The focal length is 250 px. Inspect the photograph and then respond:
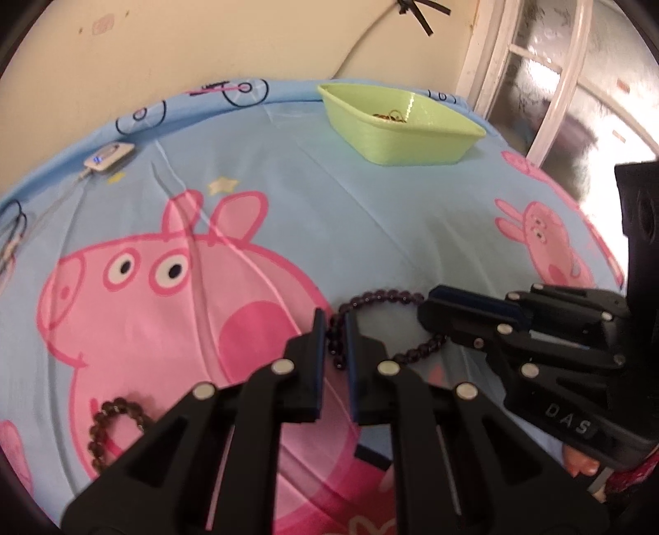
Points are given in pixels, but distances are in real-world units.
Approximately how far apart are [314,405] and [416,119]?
0.392 metres

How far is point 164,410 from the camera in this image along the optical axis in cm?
8.6

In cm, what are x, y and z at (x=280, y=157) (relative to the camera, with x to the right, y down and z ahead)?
(-5.0, -10.2, 22.9)

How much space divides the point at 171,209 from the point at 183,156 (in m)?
0.094

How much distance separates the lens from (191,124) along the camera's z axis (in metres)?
0.273

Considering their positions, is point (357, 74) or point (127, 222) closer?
point (127, 222)

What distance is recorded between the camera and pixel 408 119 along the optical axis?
0.338 meters

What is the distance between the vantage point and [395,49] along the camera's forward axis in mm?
362

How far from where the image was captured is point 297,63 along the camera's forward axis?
32.2 centimetres

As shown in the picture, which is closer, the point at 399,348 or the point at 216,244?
the point at 399,348

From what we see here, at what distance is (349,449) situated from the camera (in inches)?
3.53

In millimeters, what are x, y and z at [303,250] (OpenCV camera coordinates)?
(-17, -7, 157)

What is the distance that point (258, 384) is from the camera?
0.070 metres

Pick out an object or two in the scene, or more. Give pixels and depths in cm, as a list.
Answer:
- bed sheet (330, 194): 19.7 cm

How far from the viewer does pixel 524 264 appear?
0.175 meters

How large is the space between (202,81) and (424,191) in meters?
0.349

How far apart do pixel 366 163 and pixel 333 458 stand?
24.2 centimetres

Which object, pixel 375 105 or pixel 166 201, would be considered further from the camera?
pixel 375 105
